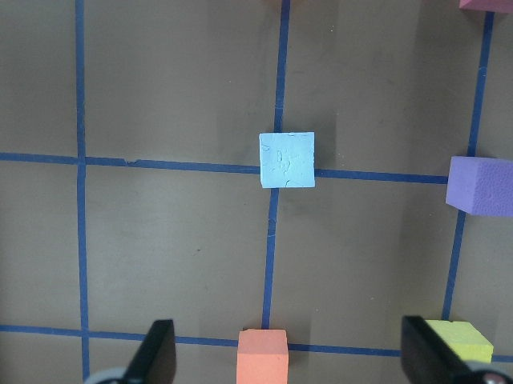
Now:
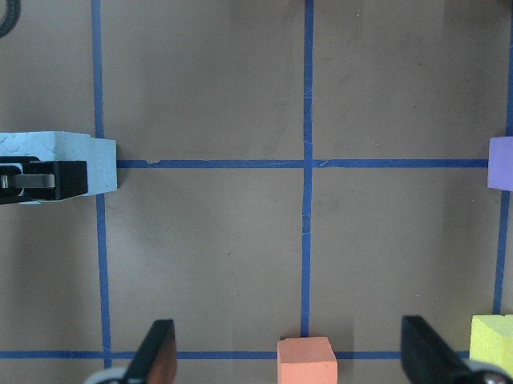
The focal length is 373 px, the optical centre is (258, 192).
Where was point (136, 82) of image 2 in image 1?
[116, 85]
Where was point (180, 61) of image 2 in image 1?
[159, 66]
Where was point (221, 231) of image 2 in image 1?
[192, 229]
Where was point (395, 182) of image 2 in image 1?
[358, 193]
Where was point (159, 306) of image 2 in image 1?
[132, 293]
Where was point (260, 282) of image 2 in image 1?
[227, 277]
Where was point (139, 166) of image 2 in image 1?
[117, 164]
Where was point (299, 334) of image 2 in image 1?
[260, 326]
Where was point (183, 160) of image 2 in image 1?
[158, 161]
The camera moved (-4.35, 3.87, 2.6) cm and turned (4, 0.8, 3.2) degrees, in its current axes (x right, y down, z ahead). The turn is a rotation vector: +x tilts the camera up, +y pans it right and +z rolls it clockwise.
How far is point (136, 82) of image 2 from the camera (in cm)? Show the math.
Match in image 1: (116, 85)
Lens distortion: small
With the camera's turn undone = (116, 85) rotated by (-4, -0.8, -3.2) degrees = (107, 120)
Parallax in y = 120 - 82 = 38 px
Pixels from centre = 120 - 192 = -72 px
Depth = (focal length · move down - pixels from centre · move ahead) / parallax = (373 · 3.87 - (-72) · 2.6) / 38 = (1443.51 - (-187.2)) / 38 = 1630.71 / 38 = 42.9 cm
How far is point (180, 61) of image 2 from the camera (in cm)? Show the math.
Match in image 1: (159, 66)
Lens distortion: small
With the camera's turn undone = (159, 66) rotated by (-4, -0.8, -3.2) degrees = (149, 100)
Parallax in y = 100 - 61 = 39 px
Pixels from centre = 100 - 192 = -92 px
Depth = (focal length · move down - pixels from centre · move ahead) / parallax = (373 · 3.87 - (-92) · 2.6) / 39 = (1443.51 - (-239.2)) / 39 = 1682.71 / 39 = 43.1 cm
